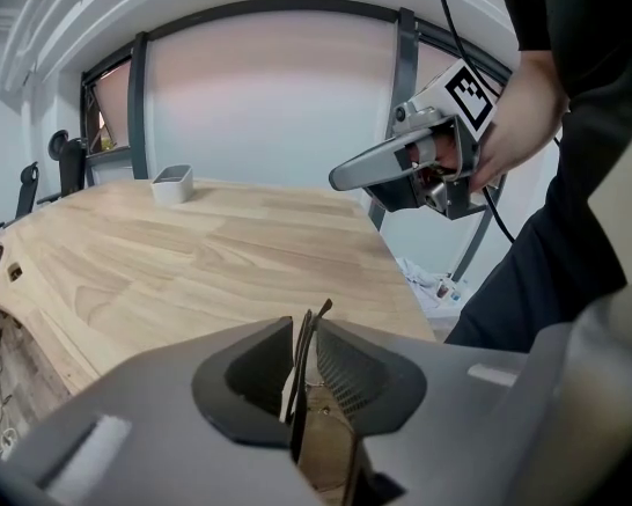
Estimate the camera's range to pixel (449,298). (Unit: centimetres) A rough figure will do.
approximately 104 centimetres
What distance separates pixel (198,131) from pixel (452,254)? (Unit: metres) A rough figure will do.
approximately 2.00 metres
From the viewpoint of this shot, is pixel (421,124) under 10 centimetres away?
no
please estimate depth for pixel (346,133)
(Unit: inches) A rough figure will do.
approximately 33 inches
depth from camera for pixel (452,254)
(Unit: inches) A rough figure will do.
approximately 47 inches
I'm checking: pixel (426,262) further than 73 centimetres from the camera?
yes
